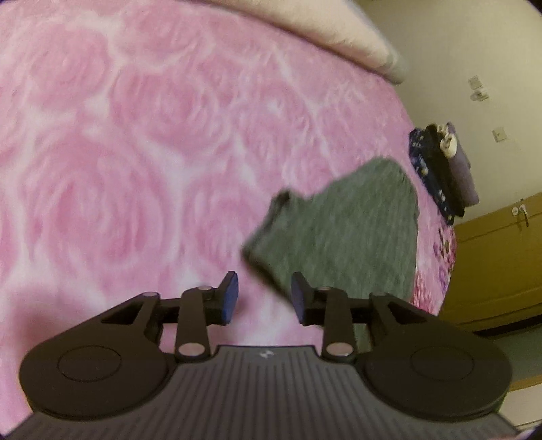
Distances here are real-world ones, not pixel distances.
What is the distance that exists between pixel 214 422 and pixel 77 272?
154 millimetres

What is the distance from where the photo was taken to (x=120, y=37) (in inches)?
7.83

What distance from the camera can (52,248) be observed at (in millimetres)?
126

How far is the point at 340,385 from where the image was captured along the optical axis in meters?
0.047

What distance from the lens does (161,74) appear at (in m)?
0.226

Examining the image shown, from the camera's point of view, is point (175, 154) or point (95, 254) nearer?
point (95, 254)

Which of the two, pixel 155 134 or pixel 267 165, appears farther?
pixel 267 165

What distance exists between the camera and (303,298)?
10.2cm

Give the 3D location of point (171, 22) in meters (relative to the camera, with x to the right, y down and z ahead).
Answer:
(-0.130, -0.268, 0.253)

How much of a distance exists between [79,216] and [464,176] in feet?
3.035

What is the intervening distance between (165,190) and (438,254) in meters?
0.729

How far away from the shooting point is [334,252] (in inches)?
11.34

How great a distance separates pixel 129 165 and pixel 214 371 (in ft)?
0.599

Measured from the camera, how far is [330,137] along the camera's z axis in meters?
0.392

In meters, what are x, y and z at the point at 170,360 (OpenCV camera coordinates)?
(-0.025, 0.038, 0.056)

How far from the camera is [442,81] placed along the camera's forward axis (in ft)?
4.240

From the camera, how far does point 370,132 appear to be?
525 millimetres

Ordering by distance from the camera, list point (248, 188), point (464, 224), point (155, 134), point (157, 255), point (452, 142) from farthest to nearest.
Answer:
point (464, 224)
point (452, 142)
point (248, 188)
point (155, 134)
point (157, 255)

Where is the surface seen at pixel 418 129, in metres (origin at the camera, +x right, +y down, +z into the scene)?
(0.537, -0.308, 0.730)

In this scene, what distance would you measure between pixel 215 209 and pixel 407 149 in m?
0.719

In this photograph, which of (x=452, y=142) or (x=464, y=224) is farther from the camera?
(x=464, y=224)

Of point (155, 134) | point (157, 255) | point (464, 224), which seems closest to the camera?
point (157, 255)

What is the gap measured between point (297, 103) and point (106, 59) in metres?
0.283
